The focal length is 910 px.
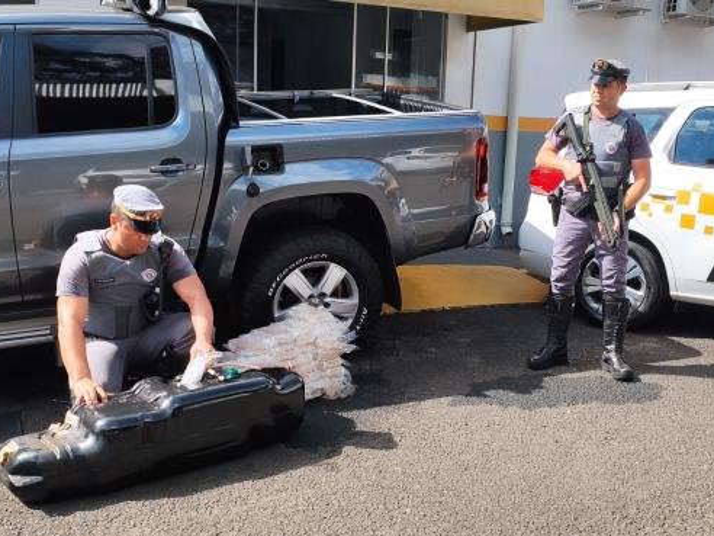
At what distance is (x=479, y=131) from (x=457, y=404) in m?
1.61

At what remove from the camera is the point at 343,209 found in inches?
202

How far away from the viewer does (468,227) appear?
522 cm

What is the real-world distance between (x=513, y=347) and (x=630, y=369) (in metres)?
0.82

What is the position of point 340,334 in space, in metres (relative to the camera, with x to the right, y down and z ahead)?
(-0.08, 0.33, 4.59)

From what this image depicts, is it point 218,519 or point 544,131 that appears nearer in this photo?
point 218,519

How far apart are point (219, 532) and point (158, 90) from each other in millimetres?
2238

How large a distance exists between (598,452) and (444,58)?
6.36 metres

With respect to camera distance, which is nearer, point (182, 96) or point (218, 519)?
point (218, 519)

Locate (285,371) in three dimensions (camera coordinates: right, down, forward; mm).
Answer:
(-305, 441, 3945)

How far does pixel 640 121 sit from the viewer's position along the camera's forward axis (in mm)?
5863

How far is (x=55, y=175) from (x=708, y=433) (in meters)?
3.20

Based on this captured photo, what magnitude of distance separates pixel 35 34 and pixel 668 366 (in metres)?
3.73

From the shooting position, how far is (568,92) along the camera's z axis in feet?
32.9

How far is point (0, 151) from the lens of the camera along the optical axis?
4.12m

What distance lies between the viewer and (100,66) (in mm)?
4418

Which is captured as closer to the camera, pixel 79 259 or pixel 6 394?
pixel 79 259

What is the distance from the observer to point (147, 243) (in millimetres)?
3925

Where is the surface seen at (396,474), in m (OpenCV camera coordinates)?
(0.16, 0.84, 3.70)

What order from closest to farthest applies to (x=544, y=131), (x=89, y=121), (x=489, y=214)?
(x=89, y=121) < (x=489, y=214) < (x=544, y=131)

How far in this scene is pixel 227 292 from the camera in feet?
15.8

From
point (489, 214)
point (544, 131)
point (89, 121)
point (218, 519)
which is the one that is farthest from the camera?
point (544, 131)

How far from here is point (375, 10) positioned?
372 inches
